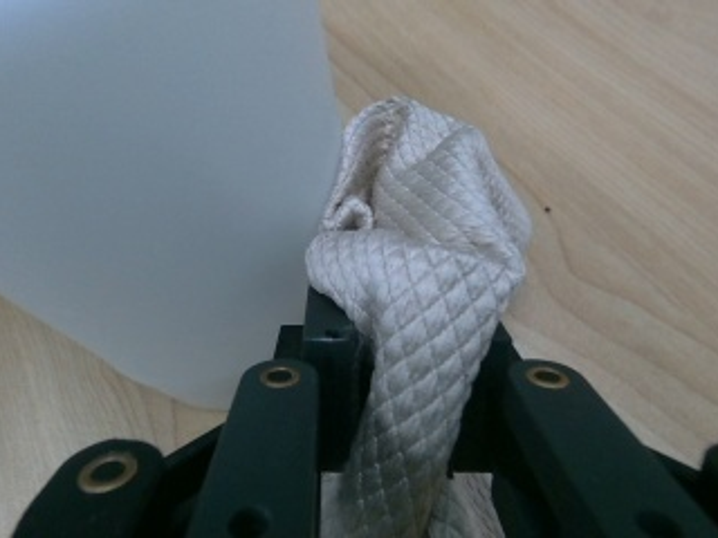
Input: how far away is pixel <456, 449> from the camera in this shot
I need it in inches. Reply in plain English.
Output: Depth: 3.1 in.
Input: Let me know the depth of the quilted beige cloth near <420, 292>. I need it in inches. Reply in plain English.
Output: 3.0 in from the camera.
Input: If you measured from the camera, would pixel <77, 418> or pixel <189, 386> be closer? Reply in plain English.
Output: pixel <189, 386>
